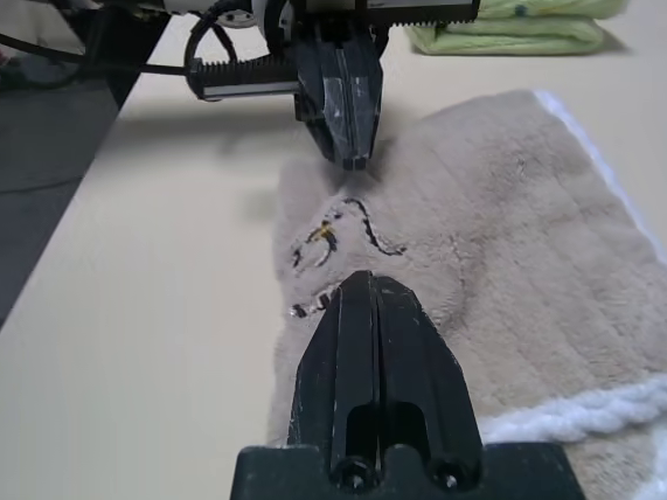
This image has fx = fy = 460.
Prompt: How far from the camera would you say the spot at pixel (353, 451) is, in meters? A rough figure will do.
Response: 0.07 meters

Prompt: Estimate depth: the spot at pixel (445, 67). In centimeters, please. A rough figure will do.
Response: 40 centimeters

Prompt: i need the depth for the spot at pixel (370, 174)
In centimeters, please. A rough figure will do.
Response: 19 centimeters

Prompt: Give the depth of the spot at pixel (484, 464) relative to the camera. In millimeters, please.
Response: 65 millimeters

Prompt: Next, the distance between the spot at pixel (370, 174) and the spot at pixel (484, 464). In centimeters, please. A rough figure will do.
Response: 14 centimeters

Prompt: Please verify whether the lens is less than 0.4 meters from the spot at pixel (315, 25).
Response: yep

